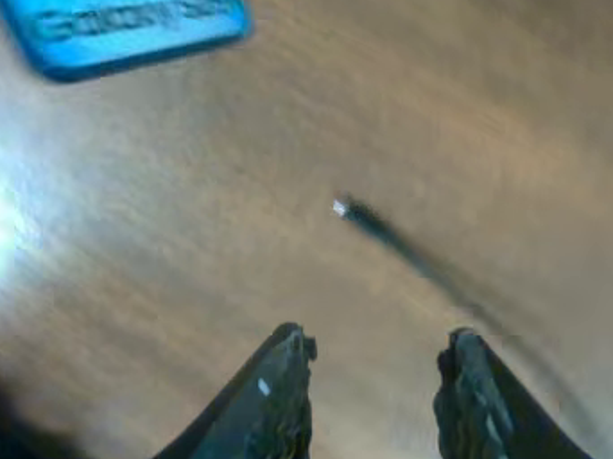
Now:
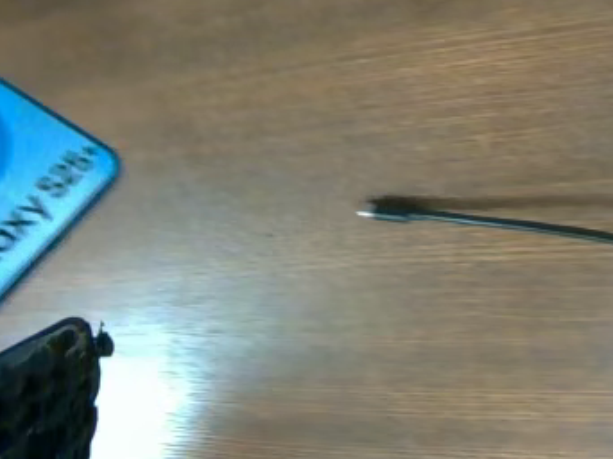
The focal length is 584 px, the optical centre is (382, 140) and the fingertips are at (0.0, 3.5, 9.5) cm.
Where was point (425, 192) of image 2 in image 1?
[396, 221]
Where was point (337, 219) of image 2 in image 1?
[309, 194]
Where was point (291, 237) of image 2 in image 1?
[255, 184]
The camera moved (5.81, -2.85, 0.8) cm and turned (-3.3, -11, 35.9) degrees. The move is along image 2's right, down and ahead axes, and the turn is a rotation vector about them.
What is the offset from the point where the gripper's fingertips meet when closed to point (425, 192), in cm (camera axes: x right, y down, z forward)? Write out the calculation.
Same point in image 1: (396, 221)
Lens distortion: small
Without the rotation = (396, 221) rotated by (3.3, 11, -35.9) degrees = (539, 132)
Parallax in x = 539 - 425 = 114 px
Pixels from centre = 539 - 382 = 157 px
Depth = (focal length · move right - pixels from centre · move ahead) / parallax = (584 · 5.81 - 157 · 0.8) / 114 = (3393.04 - 125.6) / 114 = 3267.44 / 114 = 28.7 cm
Right of the camera = (x - centre x) · depth / focal length = (425 - 382) · 28.7 / 584 = 2.1 cm
Down from the camera = (y - centre y) · depth / focal length = (192 - 140) · 28.7 / 584 = 2.6 cm
From the fingertips = (right, down, depth) - fingertips = (2.1, 2.6, 28.7) - (0.0, 3.5, 9.5) = (2.1, -0.9, 19.2) cm
Is that point where the fingertips would close? no
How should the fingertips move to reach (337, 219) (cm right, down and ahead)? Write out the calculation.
Same point in image 1: (309, 194)
Lens distortion: small
Without the rotation = (309, 194) rotated by (3.3, 11, -35.9) degrees = (450, 161)
Parallax in x = 450 - 337 = 113 px
Pixels from centre = 450 - 382 = 68 px
Depth = (focal length · move right - pixels from centre · move ahead) / parallax = (584 · 5.81 - 68 · 0.8) / 113 = (3393.04 - 54.4) / 113 = 3338.64 / 113 = 29.5 cm
Right of the camera = (x - centre x) · depth / focal length = (337 - 382) · 29.5 / 584 = -2.3 cm
Down from the camera = (y - centre y) · depth / focal length = (219 - 140) · 29.5 / 584 = 4.0 cm
From the fingertips = (right, down, depth) - fingertips = (-2.3, 4.0, 29.5) - (0.0, 3.5, 9.5) = (-2.3, 0.5, 20.0) cm
Is that point where the fingertips would close? no
